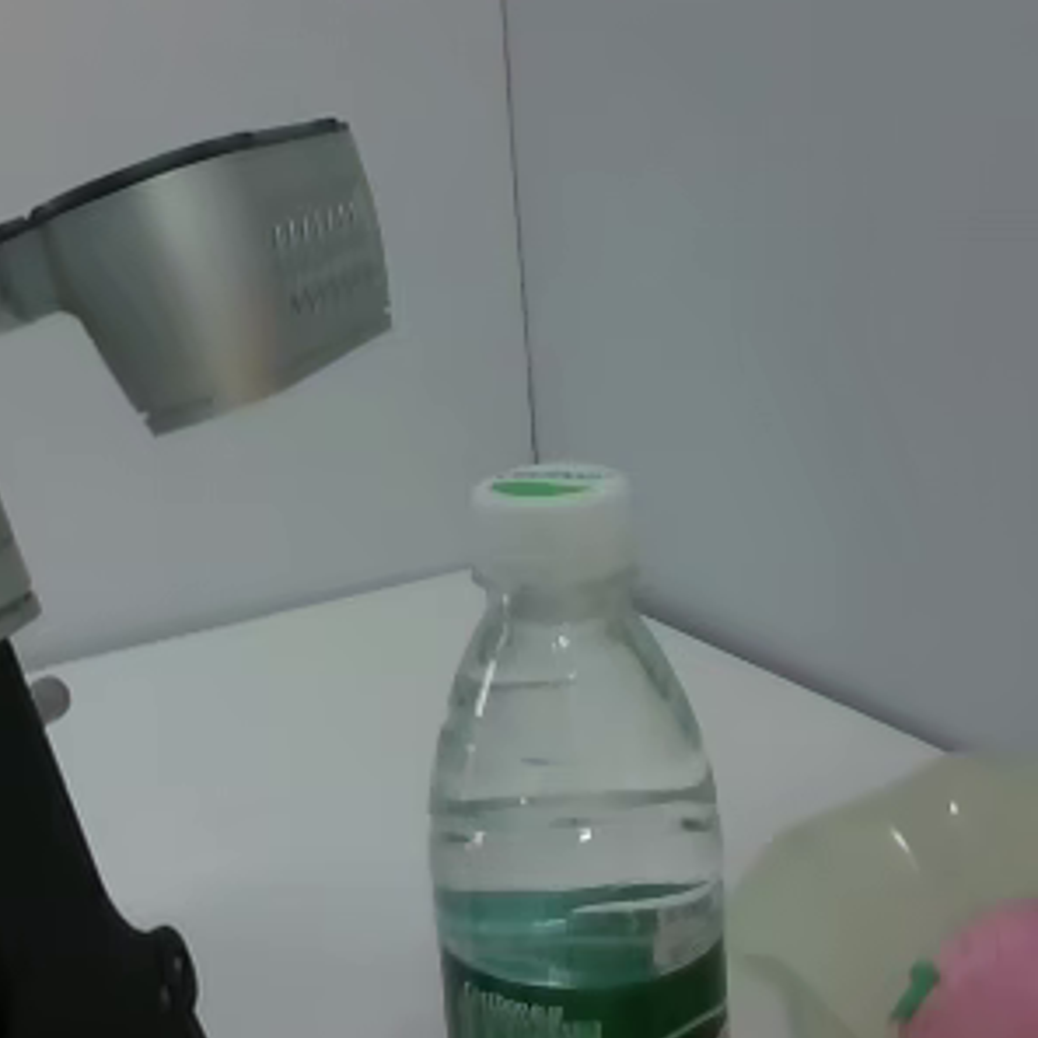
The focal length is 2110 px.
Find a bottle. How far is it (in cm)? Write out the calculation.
Position in the image: (574, 805)
Opposite edges: (436, 905), (723, 890)
Apparent size = √((723 - 436)² + (905 - 890)²) = 287 px
Physical size ≈ 5.8 cm
Distance = focal length · physical size / apparent size = 2110 · 5.8 / 287 = 42.6 cm
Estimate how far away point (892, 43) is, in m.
0.677
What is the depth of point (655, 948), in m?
0.418
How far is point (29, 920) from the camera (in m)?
0.359
